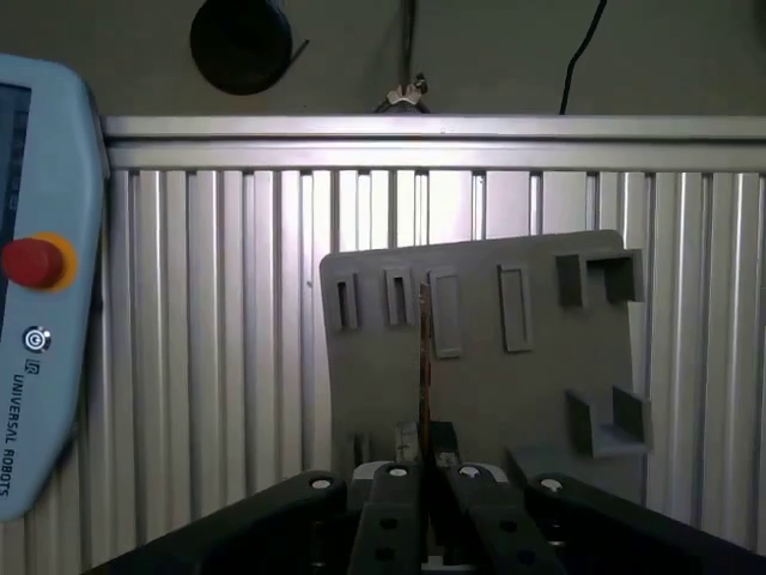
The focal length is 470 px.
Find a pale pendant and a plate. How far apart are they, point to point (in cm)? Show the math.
Pale pendant: at (42, 361), depth ≈ 29.6 cm
Plate: at (515, 383), depth ≈ 32.1 cm
Offset in the image plane ≈ 30.6 cm
Depth offset = 32.1 - 29.6 = 2.5 cm
Distance = √(offset in the image plane² + depth offset²) = √(30.6² + 2.5²) = 30.7 cm
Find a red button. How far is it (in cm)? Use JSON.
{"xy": [30, 262], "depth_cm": 27.4}
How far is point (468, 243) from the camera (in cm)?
31.8
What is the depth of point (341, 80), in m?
1.100
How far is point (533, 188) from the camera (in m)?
0.325
